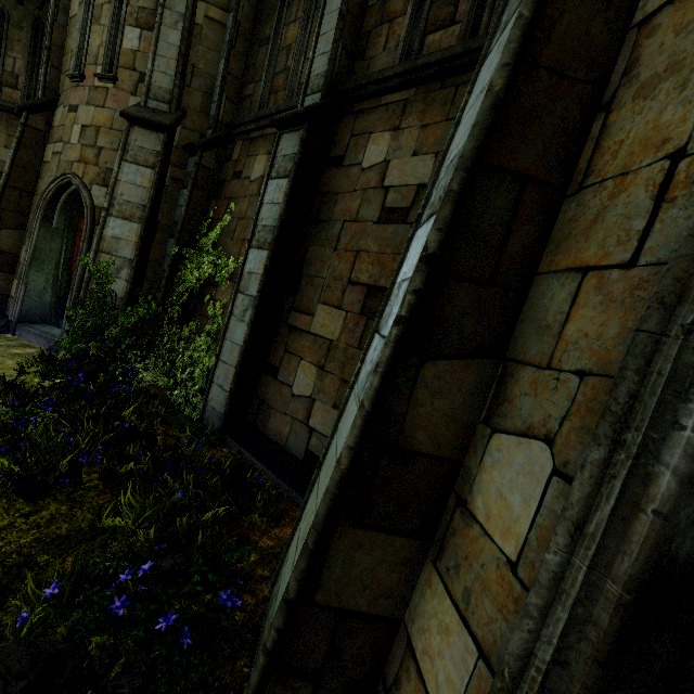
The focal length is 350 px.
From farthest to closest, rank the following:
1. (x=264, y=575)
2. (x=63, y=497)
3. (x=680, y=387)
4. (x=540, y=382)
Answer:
(x=63, y=497) > (x=264, y=575) > (x=540, y=382) > (x=680, y=387)

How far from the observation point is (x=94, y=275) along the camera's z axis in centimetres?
714

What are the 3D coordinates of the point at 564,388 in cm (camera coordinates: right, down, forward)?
(95, 18, 151)

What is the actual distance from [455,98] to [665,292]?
429cm

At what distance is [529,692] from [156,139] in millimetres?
9493

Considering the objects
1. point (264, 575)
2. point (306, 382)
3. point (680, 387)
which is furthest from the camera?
point (306, 382)

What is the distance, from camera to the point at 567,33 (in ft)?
5.76

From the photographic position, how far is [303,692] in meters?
2.17

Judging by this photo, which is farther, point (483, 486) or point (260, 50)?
point (260, 50)

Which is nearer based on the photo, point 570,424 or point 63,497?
point 570,424

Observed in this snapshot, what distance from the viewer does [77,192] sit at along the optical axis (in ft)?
27.5

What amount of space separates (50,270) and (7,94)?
6.15m

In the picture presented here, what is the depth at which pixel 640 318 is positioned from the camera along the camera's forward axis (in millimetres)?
1186

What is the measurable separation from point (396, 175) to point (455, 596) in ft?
15.1

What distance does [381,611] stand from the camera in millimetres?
2129

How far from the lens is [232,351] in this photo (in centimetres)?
558

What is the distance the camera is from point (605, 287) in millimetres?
1464

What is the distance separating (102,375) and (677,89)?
731 cm

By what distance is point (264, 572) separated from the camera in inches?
123

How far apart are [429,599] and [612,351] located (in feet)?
5.36

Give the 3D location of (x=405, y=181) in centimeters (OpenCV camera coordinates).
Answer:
(76, -217, 456)

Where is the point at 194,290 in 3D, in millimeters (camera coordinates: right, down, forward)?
(-3254, -1216, 7410)

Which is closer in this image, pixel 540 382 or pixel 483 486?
pixel 540 382
